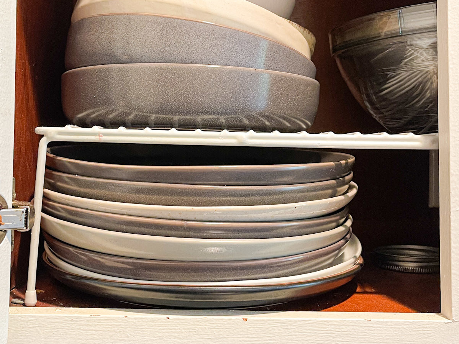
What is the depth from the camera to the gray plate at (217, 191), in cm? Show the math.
Edges: (45, 186), (340, 189)
Actual size across the line of sight ≈ 33.6 cm
Size in pixels = √((340 − 45)² + (189 − 186)²) = 295 px
Focal length ≈ 550 px
Distance = focal length × actual size ÷ size in pixels = 550 × 33.6 ÷ 295 = 62.6 cm
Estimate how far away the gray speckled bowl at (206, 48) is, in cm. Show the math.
Edges: (65, 51), (309, 59)
Actual size across the line of sight ≈ 30.4 cm
Size in pixels = √((309 − 65)² + (59 − 51)²) = 244 px
Distance = focal length × actual size ÷ size in pixels = 550 × 30.4 ÷ 244 = 68.5 cm
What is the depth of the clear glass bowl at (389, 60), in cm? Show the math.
Edges: (393, 9), (393, 133)
Actual size across the line of sight ≈ 18.1 cm
Size in pixels = 133 − 9 = 124 px
Distance = focal length × actual size ÷ size in pixels = 550 × 18.1 ÷ 124 = 80.3 cm
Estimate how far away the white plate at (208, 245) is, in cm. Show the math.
Edges: (40, 225), (340, 239)
Actual size across the line of sight ≈ 33.7 cm
Size in pixels = √((340 − 40)² + (239 − 225)²) = 300 px
Distance = focal length × actual size ÷ size in pixels = 550 × 33.7 ÷ 300 = 61.8 cm
